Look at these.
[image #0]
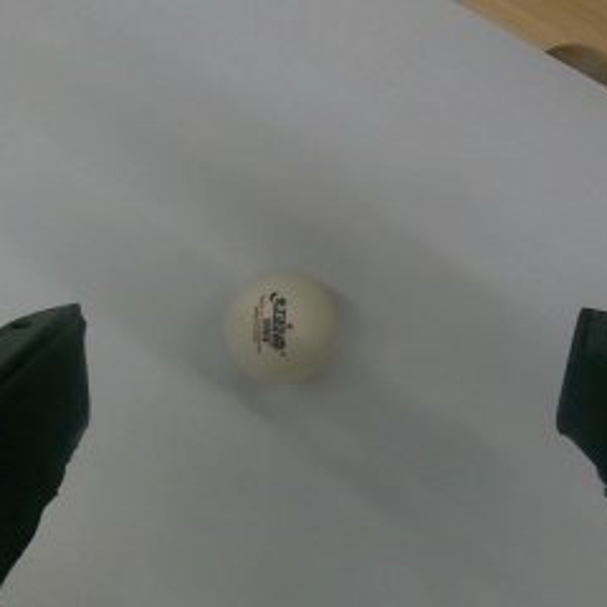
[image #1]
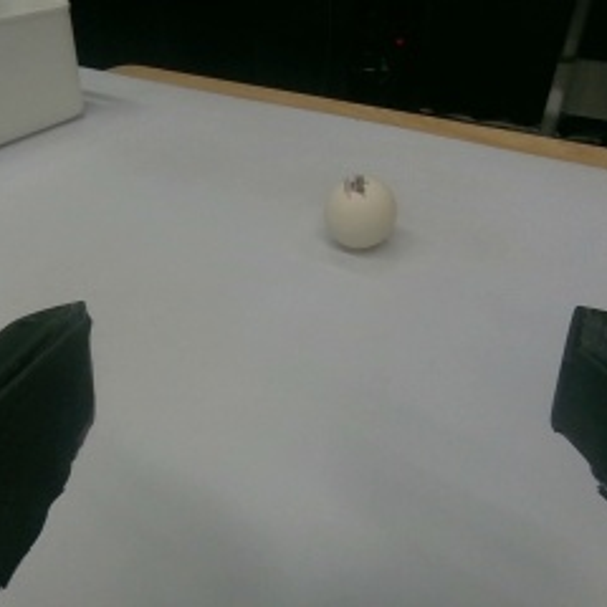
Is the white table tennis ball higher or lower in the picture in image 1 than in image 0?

higher

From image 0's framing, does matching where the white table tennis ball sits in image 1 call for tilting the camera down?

yes

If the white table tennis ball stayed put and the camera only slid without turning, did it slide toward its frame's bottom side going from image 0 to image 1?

yes

